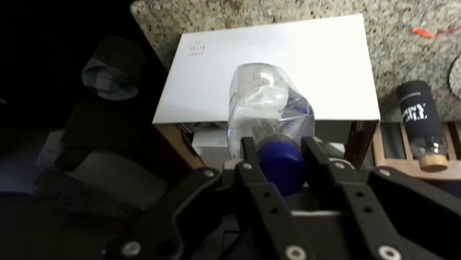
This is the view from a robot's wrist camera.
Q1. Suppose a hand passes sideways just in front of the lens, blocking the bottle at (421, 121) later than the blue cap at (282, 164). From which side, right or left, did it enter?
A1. Left.

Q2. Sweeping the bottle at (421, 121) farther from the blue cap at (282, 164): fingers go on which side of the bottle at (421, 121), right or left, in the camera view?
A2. Left.

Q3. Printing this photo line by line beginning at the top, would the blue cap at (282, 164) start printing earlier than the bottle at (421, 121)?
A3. No.

